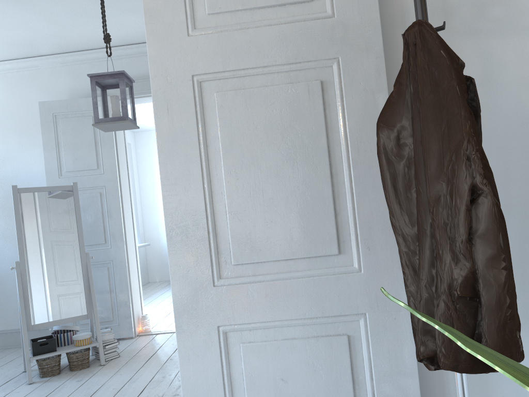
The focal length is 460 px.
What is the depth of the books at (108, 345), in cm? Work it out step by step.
Edges: (95, 349), (118, 342)
Real size ~ 20.8 cm
Size in the image = sqrt((118 - 95)**2 + (349 - 342)**2) = 24 px
Depth = focal length * real size / size in the image = 460 * 20.8 / 24 = 398.7 cm
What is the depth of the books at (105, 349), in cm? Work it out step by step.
Edges: (91, 349), (118, 348)
Real size ~ 22.9 cm
Size in the image = sqrt((118 - 91)**2 + (349 - 348)**2) = 27 px
Depth = focal length * real size / size in the image = 460 * 22.9 / 27 = 390.1 cm
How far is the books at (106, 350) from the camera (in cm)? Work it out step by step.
Edges: (91, 349), (118, 349)
Real size ~ 22.7 cm
Size in the image = 118 - 91 = 27 px
Depth = focal length * real size / size in the image = 460 * 22.7 / 27 = 386.7 cm
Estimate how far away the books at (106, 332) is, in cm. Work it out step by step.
Edges: (100, 332), (112, 330)
Real size ~ 10.4 cm
Size in the image = sqrt((112 - 100)**2 + (332 - 330)**2) = 12 px
Depth = focal length * real size / size in the image = 460 * 10.4 / 12 = 398.7 cm
